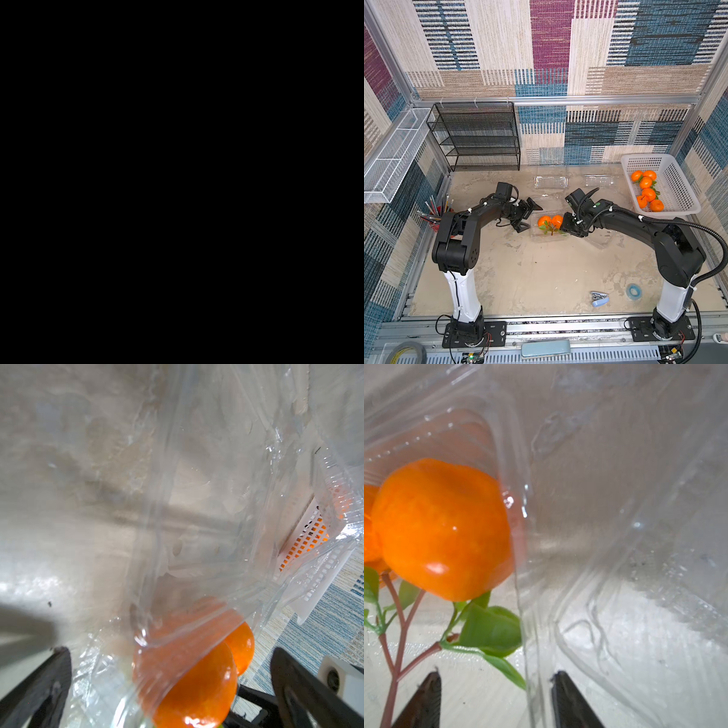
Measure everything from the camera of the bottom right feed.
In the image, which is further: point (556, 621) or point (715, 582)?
point (556, 621)

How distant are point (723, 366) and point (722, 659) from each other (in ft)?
0.39

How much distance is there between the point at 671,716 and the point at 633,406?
0.15 m

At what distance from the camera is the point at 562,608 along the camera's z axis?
0.15 meters

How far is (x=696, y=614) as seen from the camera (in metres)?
0.13

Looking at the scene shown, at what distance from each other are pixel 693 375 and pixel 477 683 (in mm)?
206

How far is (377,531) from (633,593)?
12.7 centimetres

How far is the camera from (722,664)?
5.37 inches

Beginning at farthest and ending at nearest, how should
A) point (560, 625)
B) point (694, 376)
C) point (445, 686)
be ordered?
point (445, 686)
point (560, 625)
point (694, 376)

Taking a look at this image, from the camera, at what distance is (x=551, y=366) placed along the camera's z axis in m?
0.12

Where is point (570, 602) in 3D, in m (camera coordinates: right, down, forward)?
(0.012, 0.030, 0.148)

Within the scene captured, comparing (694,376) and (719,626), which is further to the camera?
(719,626)

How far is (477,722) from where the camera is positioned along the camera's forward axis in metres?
0.19

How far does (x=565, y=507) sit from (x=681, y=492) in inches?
1.98

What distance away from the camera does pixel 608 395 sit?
0.12 m

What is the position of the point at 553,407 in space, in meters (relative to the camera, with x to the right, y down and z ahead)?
(0.002, -0.063, 0.126)

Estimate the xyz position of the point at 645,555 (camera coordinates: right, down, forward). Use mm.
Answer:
(46, 5, 133)

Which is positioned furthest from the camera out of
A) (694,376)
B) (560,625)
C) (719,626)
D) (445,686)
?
(445,686)

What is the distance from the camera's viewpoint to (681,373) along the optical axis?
11.3cm

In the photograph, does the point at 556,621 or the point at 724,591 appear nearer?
the point at 724,591

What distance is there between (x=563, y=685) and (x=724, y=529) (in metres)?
0.09

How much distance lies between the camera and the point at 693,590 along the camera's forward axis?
13.2 centimetres

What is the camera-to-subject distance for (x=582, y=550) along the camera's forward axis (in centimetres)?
14.0
